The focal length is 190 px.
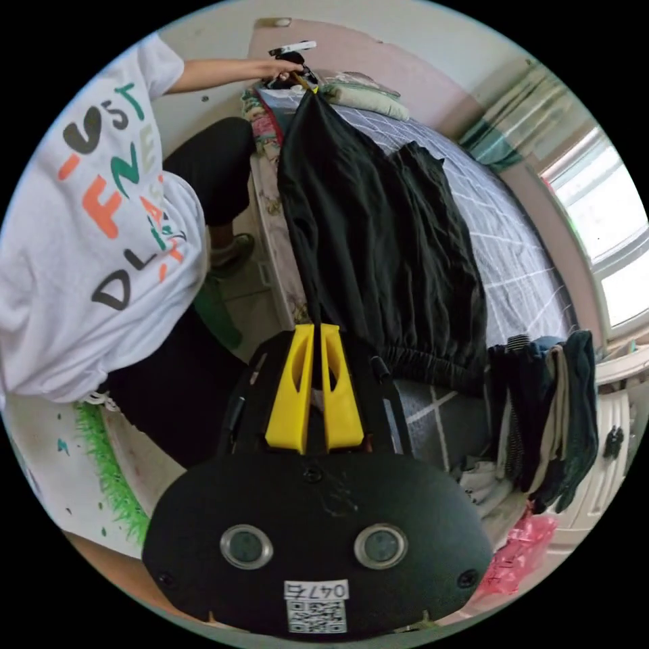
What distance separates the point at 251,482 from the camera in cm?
4.1

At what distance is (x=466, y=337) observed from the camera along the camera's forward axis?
11.78 inches

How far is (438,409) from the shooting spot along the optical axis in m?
0.266

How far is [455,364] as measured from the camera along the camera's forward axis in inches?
11.14

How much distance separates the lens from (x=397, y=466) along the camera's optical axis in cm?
4.5

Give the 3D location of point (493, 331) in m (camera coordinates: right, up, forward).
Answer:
(0.407, -0.008, 0.352)

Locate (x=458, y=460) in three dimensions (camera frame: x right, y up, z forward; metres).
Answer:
(0.248, -0.247, 0.252)

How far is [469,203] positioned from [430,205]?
13.28 inches

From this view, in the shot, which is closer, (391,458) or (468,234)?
(391,458)

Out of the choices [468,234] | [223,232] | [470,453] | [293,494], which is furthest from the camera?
[223,232]

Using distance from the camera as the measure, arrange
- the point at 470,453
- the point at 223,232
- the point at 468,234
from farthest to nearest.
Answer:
1. the point at 223,232
2. the point at 468,234
3. the point at 470,453

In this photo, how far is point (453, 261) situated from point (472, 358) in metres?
0.205

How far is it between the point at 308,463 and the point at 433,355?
28.8 centimetres

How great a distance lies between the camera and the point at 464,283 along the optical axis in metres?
0.325

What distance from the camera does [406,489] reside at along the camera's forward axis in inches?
1.53

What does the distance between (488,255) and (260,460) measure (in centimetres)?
70.2

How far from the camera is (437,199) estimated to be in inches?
14.68

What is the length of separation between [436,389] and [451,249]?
29.9cm

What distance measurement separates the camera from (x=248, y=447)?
2.15 inches

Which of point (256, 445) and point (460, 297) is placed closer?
point (256, 445)

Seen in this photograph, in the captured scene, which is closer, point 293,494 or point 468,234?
point 293,494

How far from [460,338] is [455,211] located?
0.369 meters

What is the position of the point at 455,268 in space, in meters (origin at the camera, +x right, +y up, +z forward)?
(0.275, 0.127, 0.337)
